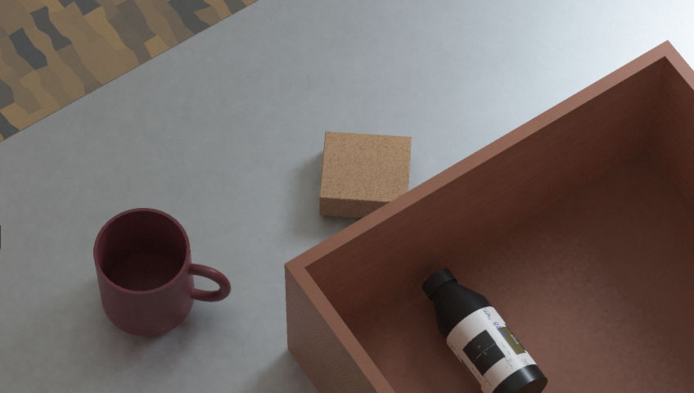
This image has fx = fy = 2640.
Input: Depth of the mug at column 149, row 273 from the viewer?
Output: 239 centimetres
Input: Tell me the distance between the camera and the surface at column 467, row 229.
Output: 235 centimetres
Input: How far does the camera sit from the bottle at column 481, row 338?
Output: 231 centimetres
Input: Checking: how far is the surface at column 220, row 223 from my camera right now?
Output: 242 centimetres
